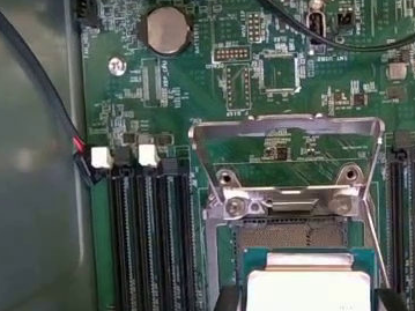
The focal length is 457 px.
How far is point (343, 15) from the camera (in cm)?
19.0
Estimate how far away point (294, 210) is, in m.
0.200
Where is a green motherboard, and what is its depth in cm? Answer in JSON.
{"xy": [274, 68], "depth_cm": 20.2}
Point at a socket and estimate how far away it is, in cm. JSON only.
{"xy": [290, 232], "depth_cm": 20.1}
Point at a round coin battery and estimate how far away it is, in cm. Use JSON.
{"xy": [165, 31], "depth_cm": 19.8}
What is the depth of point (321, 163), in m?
0.204
